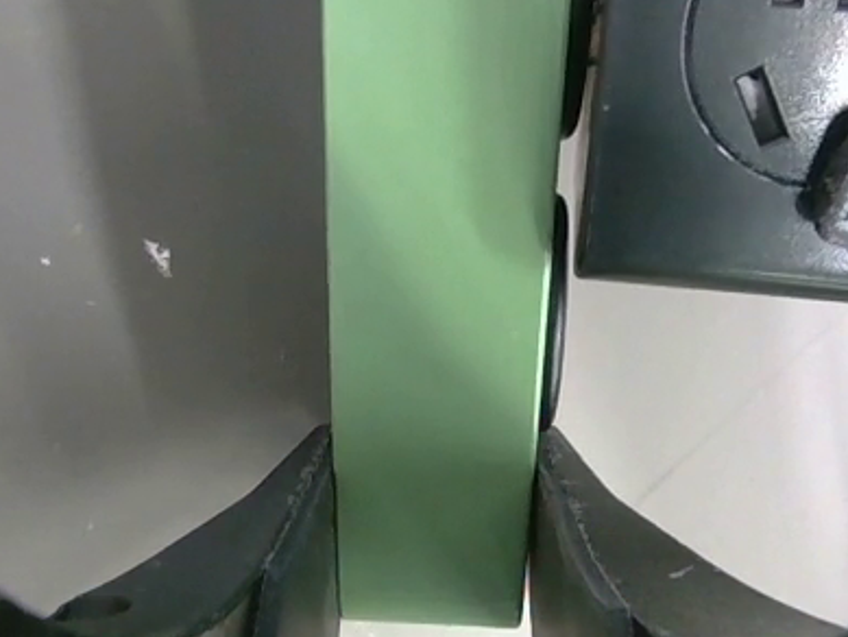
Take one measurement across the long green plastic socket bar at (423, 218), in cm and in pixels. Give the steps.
Physical size ≈ 2.8 cm
Edges: (328, 218), (550, 218)
Size in pixels = 550 - 328 = 222 px
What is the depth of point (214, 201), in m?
0.138
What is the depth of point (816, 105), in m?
0.089
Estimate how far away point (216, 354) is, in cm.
14.4
